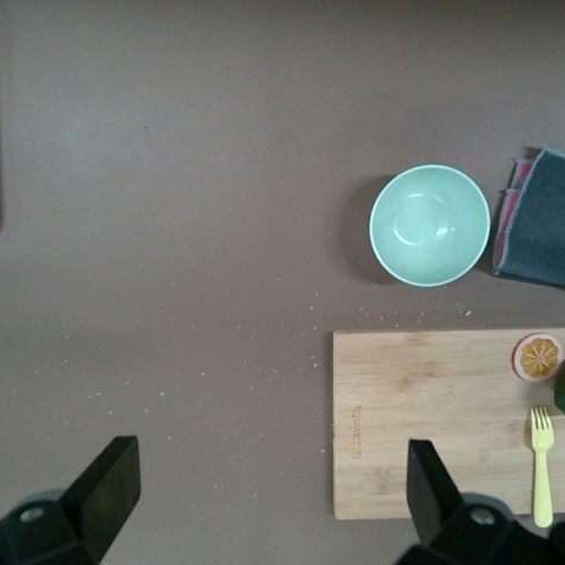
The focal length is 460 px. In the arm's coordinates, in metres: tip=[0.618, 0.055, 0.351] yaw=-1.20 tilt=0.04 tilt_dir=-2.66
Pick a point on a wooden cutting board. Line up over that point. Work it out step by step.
Wooden cutting board: pixel (447, 387)
Going straight down, the gripper lands at: (293, 287)
Offset right in the image: about 0.174 m
Offset up in the image: about -0.118 m
Image right, in the arm's axes = (cos(yaw), sin(yaw)) = (cos(-1.20), sin(-1.20)) = (0.362, -0.932)
Image up, in the arm's axes = (-sin(yaw), cos(yaw)) = (0.932, 0.362)
Move = offset right * image right + offset up * image up = 0.174 * (0.362, -0.932) + (-0.118) * (0.932, 0.362) = (-0.047, -0.205) m
Target = tip + move = (0.618, 0.055) + (-0.047, -0.205) = (0.571, -0.150) m
Distance to move = sqrt((-0.047)^2 + (-0.205)^2) = 0.210 m
Already lined up (within 0.02 m)? 0.210 >= 0.02, so no
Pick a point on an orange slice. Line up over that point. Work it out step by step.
Orange slice: pixel (538, 353)
Going straight down, the gripper lands at: (293, 287)
Offset right in the image: about 0.275 m
Offset up in the image: about -0.078 m
Image right, in the arm's axes = (cos(yaw), sin(yaw)) = (cos(-1.20), sin(-1.20)) = (0.362, -0.932)
Image up, in the arm's axes = (-sin(yaw), cos(yaw)) = (0.932, 0.362)
Move = offset right * image right + offset up * image up = 0.275 * (0.362, -0.932) + (-0.078) * (0.932, 0.362) = (0.027, -0.285) m
Target = tip + move = (0.618, 0.055) + (0.027, -0.285) = (0.645, -0.230) m
Distance to move = sqrt(0.027^2 + (-0.285)^2) = 0.286 m
Already lined up (within 0.02 m)? 0.286 >= 0.02, so no
